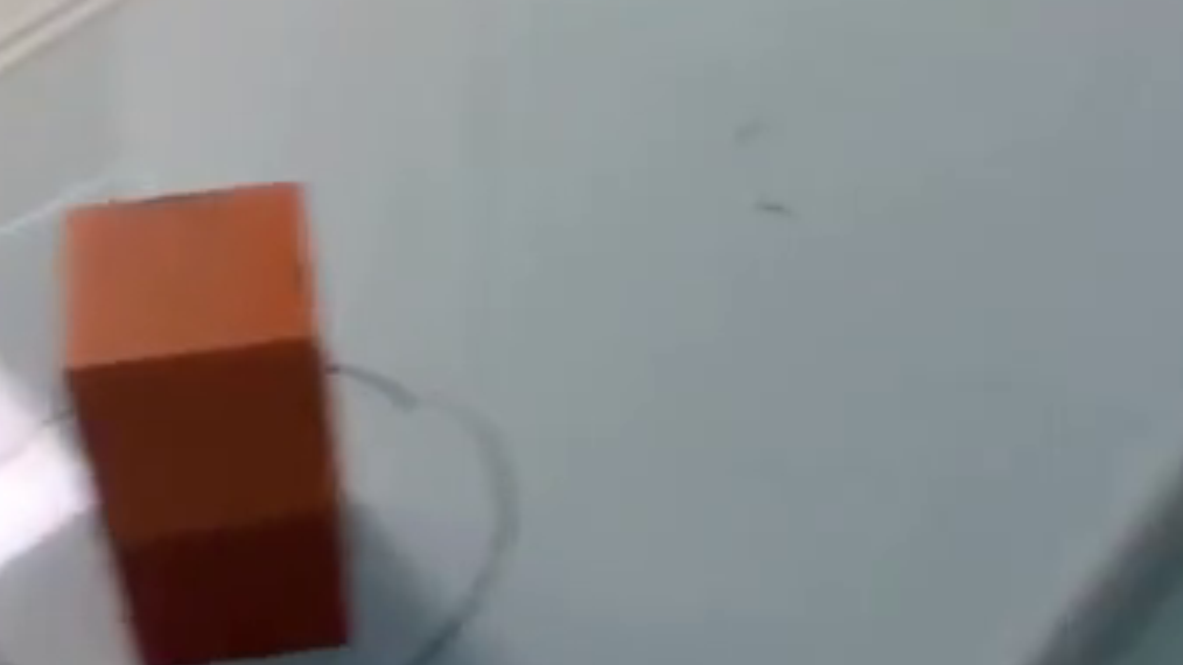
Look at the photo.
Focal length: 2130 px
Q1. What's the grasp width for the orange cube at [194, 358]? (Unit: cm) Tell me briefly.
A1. About 4.8 centimeters.

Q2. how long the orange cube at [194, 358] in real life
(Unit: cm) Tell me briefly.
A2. 10.5 centimeters, roughly.

